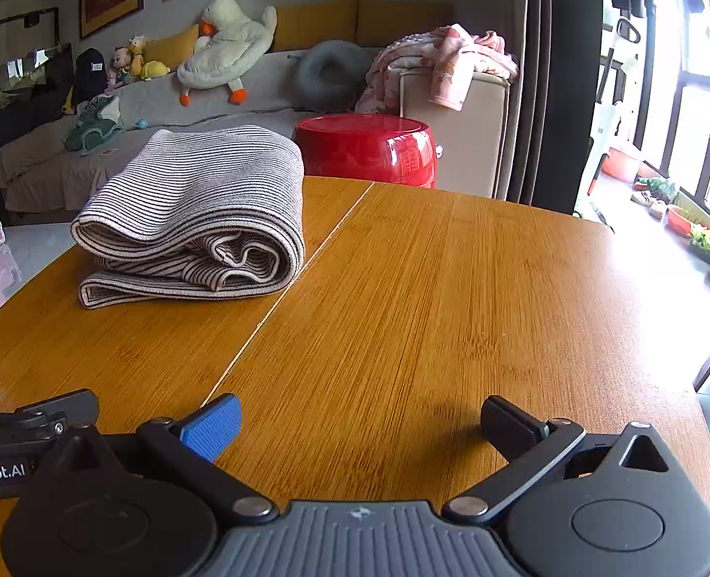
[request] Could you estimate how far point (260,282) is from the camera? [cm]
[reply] I'd say 21.9 cm.
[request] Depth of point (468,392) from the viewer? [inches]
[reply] Depth: 6.4 in.
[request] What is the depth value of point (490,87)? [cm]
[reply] About 67.3 cm from the camera.
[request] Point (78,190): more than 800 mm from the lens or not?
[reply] yes
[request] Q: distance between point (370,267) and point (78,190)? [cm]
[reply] That's roughly 154.1 cm.
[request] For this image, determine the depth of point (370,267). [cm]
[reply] 25.3 cm.
